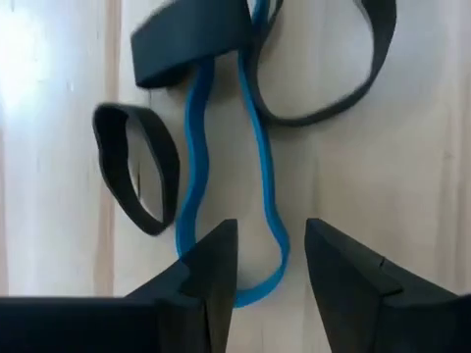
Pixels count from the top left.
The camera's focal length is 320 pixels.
how much left or right till im lined up with the blue strip at column 247, row 295
Use mm.

For the blue strip at column 247, row 295: 10 mm to the left.

which way in the cam pic up or down so the jaws face the blue strip at column 247, row 295

Needs to go down.

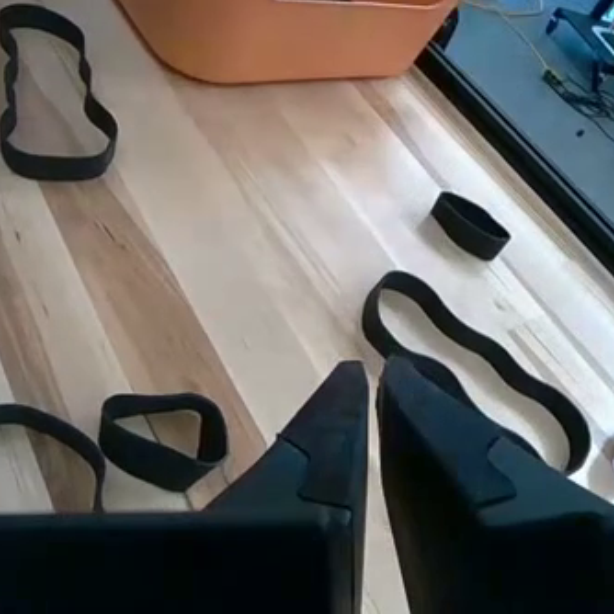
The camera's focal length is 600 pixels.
how much left or right till im lined up with the orange basket at column 230, row 34
Use mm.

For the orange basket at column 230, row 34: 69 mm to the left.

which way in the cam pic up or down so the jaws face the orange basket at column 230, row 34

Needs to go up.

